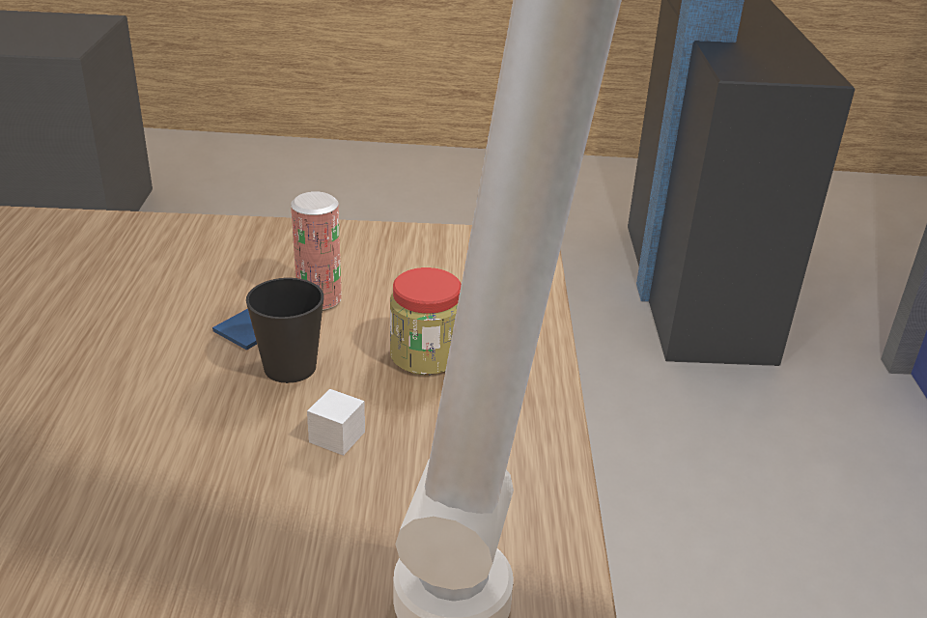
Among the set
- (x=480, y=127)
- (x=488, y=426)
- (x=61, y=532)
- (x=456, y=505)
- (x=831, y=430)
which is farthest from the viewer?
(x=480, y=127)

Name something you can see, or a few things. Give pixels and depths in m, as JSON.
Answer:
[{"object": "can", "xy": [318, 243], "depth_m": 1.082}, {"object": "block", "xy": [336, 421], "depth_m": 0.905}]

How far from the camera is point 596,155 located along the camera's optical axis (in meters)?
3.520

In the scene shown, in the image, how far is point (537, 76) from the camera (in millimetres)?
505

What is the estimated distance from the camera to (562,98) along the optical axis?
1.674 feet

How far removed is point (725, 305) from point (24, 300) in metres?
1.680

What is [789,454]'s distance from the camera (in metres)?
2.160

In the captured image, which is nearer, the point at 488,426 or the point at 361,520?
the point at 488,426

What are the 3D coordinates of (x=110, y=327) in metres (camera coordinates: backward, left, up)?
(-1.089, 0.400, -0.021)

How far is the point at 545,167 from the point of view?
0.533m

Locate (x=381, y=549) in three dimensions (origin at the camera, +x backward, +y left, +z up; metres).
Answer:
(-0.825, 0.070, -0.207)

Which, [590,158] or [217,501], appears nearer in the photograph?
[217,501]

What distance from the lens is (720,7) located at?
2236 mm

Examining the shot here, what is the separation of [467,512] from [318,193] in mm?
523

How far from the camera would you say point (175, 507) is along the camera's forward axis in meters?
0.858

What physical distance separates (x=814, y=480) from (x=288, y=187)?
1.909 metres

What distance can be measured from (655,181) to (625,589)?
3.792ft

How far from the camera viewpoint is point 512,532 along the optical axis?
2.783 feet
